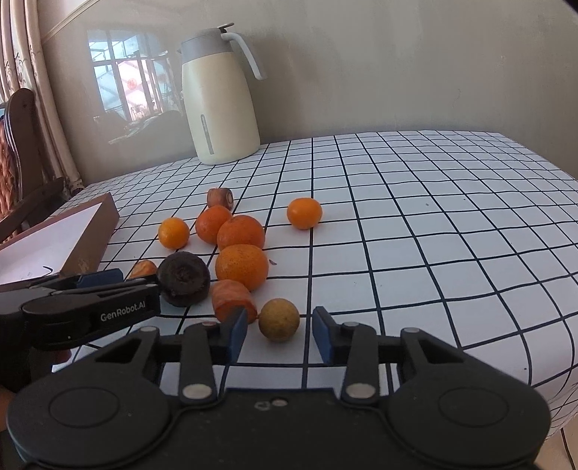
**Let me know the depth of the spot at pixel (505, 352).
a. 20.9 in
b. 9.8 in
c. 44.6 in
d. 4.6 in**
d.

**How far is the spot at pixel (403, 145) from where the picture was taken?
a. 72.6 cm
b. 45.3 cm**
b.

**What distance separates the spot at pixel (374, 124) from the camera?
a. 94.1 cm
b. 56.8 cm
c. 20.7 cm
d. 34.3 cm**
b.

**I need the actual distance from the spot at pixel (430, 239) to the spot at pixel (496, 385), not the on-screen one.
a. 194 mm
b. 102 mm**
a.

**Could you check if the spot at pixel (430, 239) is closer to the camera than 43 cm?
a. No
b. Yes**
b.

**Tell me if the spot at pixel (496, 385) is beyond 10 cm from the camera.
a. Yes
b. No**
b.

